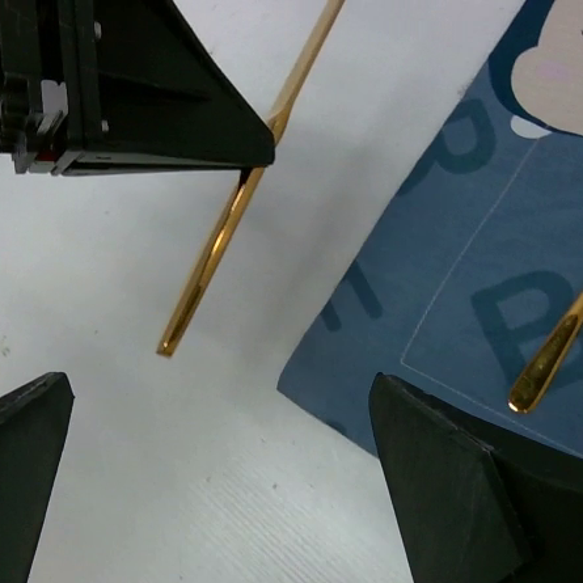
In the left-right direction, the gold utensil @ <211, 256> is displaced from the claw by 3 mm to the left.
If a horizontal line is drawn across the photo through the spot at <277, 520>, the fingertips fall above it.
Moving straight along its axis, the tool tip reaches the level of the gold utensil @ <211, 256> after 79 mm.
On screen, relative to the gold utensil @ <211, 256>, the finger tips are lower.
